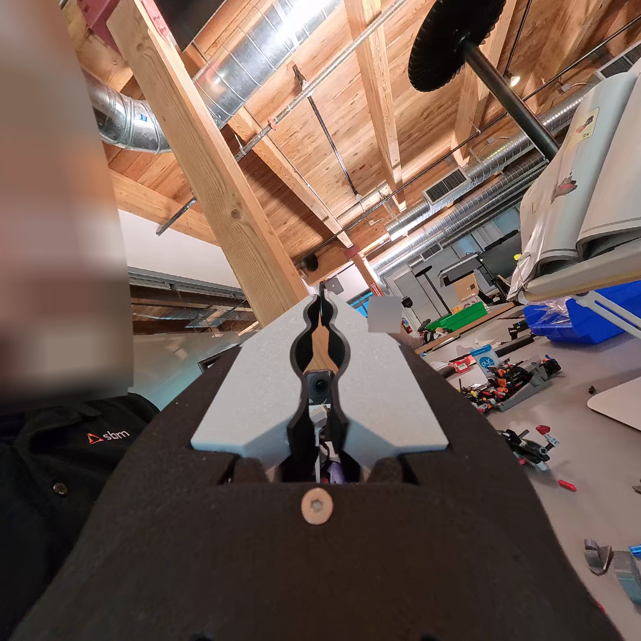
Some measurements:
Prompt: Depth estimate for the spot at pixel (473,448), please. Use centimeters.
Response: 6 cm

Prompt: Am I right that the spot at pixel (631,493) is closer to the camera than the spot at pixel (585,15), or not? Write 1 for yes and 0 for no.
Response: 1

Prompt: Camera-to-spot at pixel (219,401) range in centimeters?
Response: 7 cm

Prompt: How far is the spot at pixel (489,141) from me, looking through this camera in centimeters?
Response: 483 cm

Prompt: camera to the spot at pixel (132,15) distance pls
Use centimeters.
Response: 120 cm

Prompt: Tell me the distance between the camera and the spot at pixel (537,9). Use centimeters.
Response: 312 cm

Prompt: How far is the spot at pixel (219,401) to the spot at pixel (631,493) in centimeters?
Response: 35 cm

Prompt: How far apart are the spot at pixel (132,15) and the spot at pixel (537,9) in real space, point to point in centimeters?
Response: 447 cm

